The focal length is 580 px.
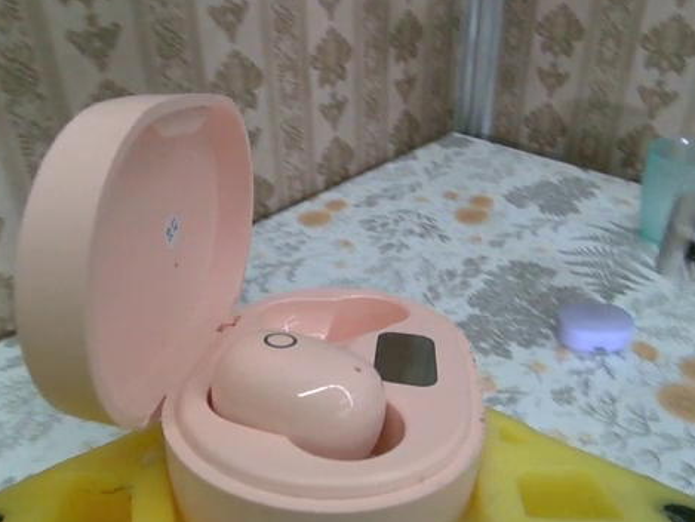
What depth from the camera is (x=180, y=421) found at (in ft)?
0.211

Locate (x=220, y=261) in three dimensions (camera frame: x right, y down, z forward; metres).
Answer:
(-0.023, 0.000, 0.103)

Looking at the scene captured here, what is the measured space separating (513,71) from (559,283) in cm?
42.9

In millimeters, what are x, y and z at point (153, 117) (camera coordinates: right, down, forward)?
(-23, -17, 65)

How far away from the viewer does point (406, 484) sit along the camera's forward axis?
58 millimetres

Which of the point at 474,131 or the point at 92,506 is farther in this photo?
the point at 474,131

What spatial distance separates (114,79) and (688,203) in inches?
18.16

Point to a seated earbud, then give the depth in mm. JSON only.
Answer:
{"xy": [294, 396], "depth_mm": 63}

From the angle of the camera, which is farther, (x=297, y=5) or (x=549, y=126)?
(x=549, y=126)

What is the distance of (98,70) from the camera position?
49.0 centimetres

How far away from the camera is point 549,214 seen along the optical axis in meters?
0.679

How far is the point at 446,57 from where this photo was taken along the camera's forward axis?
2.789 ft

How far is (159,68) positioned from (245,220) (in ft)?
1.599

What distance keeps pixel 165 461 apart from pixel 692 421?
448mm

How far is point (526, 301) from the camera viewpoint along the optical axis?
539 mm

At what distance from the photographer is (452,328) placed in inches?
3.61

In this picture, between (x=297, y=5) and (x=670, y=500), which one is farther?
(x=297, y=5)

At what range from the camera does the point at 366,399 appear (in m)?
0.066
